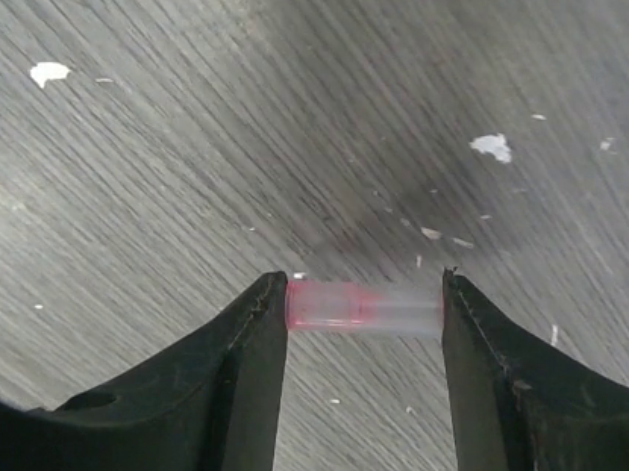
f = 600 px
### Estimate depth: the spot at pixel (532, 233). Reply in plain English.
I'd estimate 152 mm.

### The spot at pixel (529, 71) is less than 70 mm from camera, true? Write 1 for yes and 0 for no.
0

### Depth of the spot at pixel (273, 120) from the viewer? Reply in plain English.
It's about 143 mm away.

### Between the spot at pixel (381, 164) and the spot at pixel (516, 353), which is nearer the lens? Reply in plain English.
It's the spot at pixel (516, 353).

